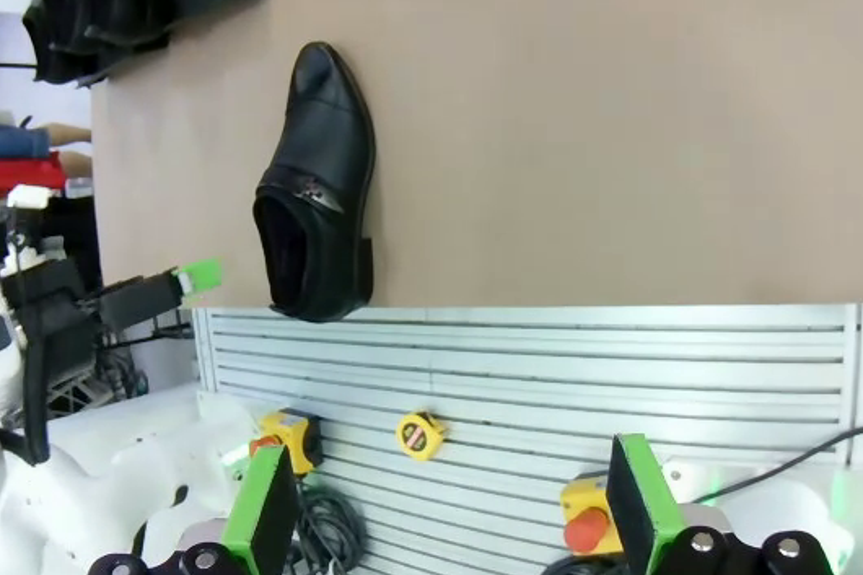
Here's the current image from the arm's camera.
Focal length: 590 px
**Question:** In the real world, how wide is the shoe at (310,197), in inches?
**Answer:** ~4.0 inches.

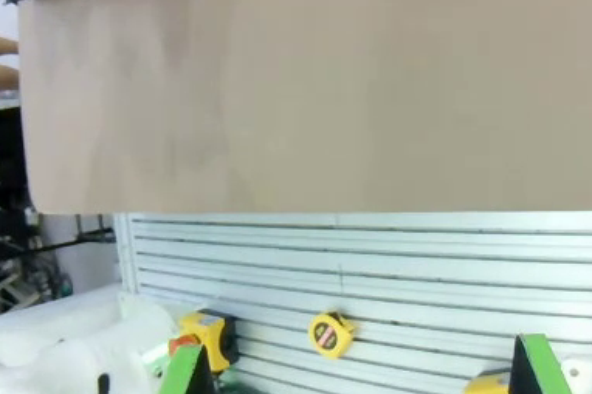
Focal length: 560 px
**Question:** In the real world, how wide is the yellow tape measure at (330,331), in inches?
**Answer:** ~2.4 inches.

